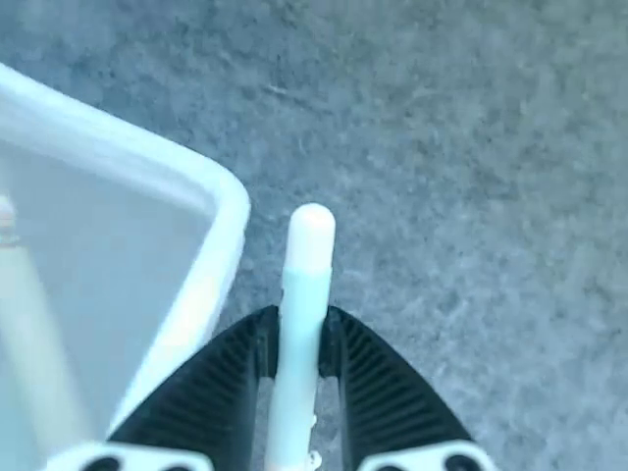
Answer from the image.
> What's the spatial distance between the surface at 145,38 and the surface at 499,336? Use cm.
Approximately 17.4 centimetres.
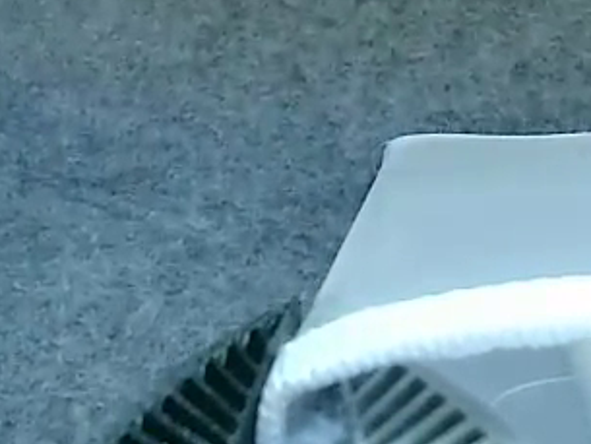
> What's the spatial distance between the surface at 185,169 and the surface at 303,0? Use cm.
Approximately 8.4 centimetres.
